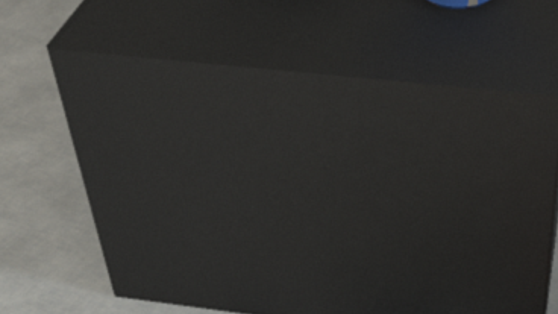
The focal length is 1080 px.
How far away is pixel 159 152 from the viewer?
2.950 feet

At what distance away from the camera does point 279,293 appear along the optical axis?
38.10 inches

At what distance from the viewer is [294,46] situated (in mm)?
836

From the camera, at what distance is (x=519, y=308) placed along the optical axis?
0.898 meters

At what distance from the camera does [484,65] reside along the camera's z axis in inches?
31.24

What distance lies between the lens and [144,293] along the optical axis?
3.341ft

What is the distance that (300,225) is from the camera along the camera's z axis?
907mm

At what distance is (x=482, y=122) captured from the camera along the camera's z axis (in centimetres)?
78.8

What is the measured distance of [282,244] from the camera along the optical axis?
928 millimetres
